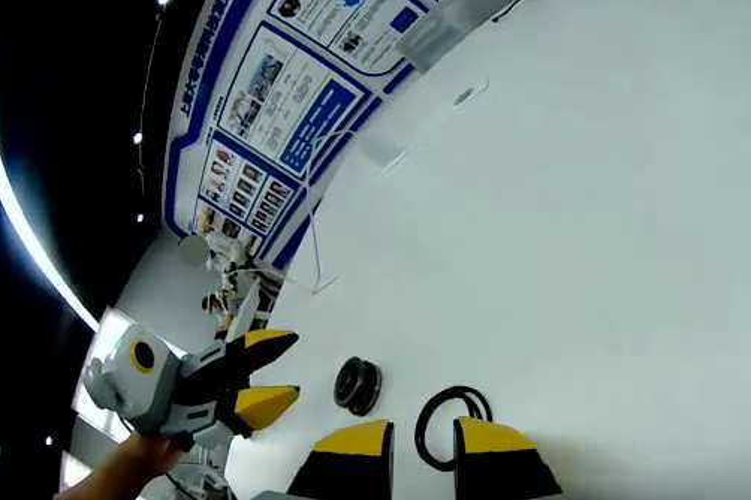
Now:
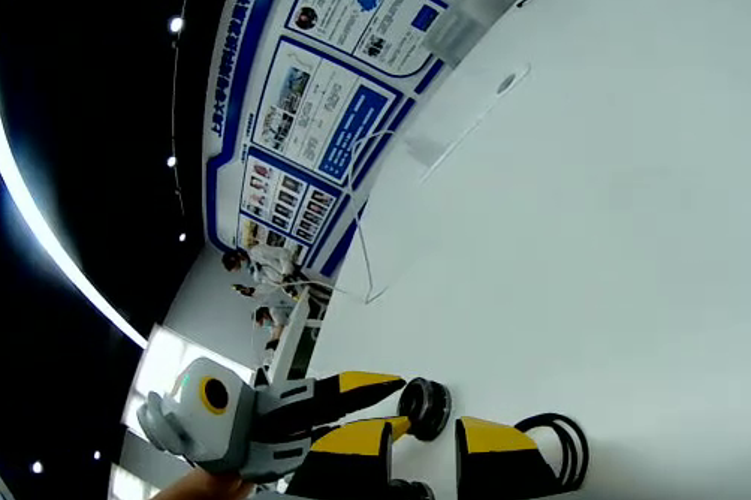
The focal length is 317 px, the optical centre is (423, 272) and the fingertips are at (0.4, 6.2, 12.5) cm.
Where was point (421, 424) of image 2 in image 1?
[353, 398]
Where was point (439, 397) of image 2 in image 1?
[371, 375]
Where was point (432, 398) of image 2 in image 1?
[365, 376]
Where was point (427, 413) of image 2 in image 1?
[359, 389]
